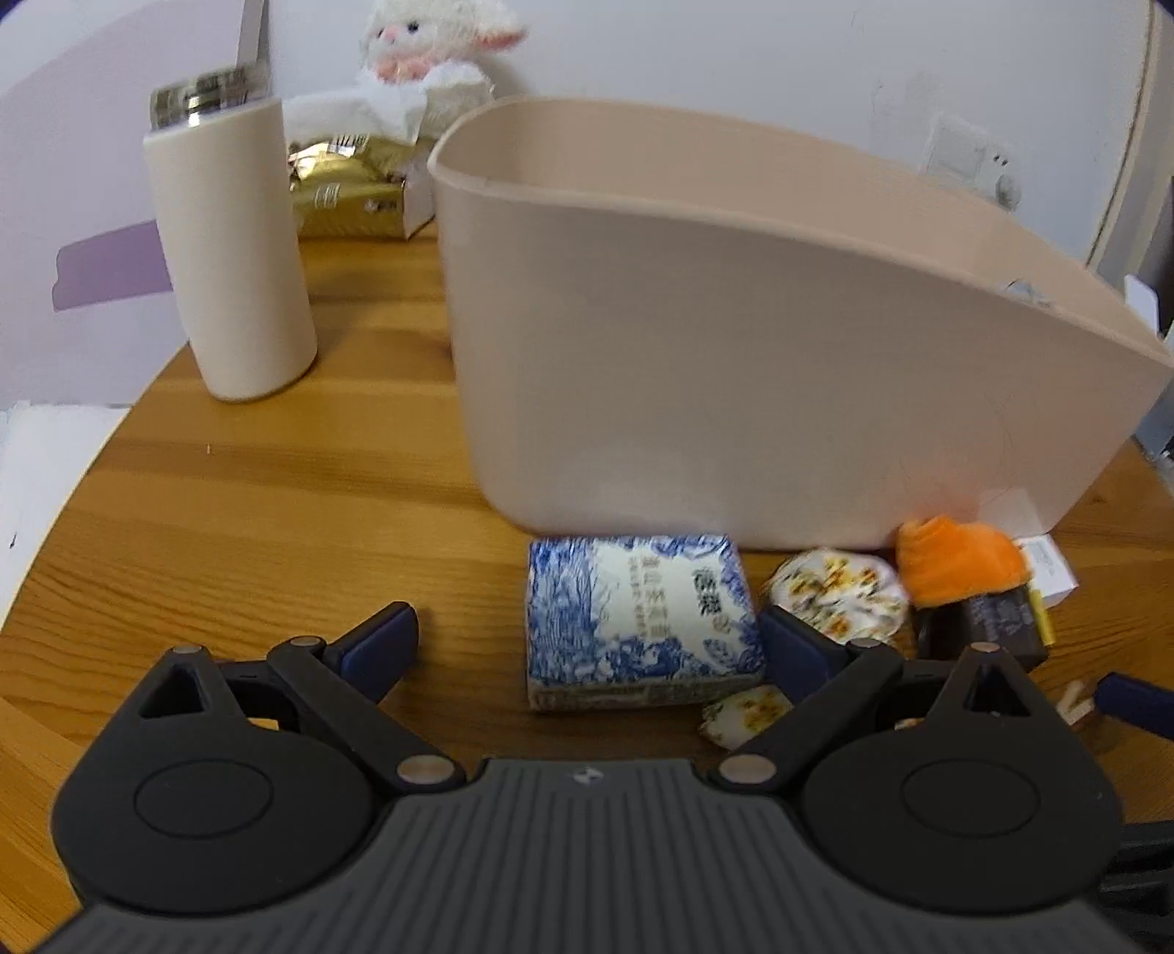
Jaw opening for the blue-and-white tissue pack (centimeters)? 6.0
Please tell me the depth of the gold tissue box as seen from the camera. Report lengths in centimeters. 32.2
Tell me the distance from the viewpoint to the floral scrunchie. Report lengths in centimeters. 15.0
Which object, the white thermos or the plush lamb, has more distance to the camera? plush lamb
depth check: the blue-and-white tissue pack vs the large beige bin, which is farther blue-and-white tissue pack
